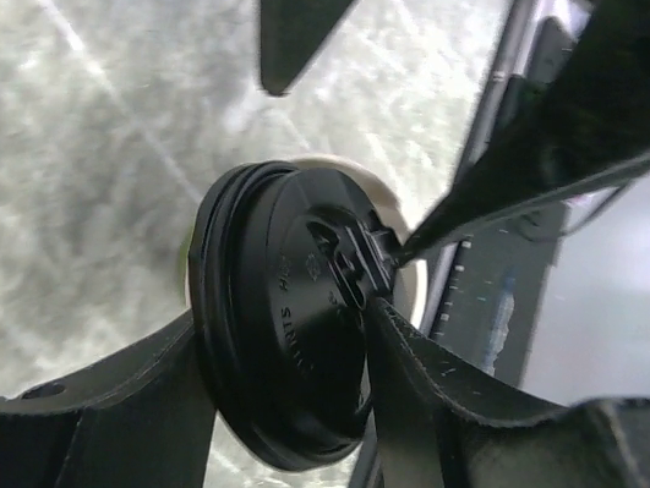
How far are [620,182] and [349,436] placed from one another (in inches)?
4.07

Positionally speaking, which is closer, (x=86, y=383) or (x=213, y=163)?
(x=86, y=383)

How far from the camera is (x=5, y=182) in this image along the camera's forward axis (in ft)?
0.669

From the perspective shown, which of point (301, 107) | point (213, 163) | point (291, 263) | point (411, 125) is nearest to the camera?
point (291, 263)

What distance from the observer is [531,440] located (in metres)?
0.044

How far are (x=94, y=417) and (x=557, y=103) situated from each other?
8.3 centimetres

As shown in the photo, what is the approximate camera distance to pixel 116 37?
0.234 meters

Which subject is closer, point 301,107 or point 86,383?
point 86,383

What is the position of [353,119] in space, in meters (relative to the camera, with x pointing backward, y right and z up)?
(-0.321, 0.019, 0.083)

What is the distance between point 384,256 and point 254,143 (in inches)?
5.87

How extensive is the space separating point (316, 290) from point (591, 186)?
79 mm

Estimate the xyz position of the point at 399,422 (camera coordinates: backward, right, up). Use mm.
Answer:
(-93, 14, -35)

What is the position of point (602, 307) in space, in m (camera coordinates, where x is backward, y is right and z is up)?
(-0.515, 0.298, -0.068)

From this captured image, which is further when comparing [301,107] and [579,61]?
[301,107]

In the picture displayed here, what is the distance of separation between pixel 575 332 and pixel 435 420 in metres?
0.477

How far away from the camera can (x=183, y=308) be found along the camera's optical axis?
0.249 m

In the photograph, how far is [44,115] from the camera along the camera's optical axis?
214 mm

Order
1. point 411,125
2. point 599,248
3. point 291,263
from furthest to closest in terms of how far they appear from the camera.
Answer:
point 599,248, point 411,125, point 291,263

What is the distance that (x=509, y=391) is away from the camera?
0.254ft

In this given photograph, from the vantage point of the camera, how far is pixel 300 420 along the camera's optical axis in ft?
0.377

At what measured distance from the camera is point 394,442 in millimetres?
97

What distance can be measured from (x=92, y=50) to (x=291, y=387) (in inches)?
7.84

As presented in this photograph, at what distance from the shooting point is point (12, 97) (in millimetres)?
207
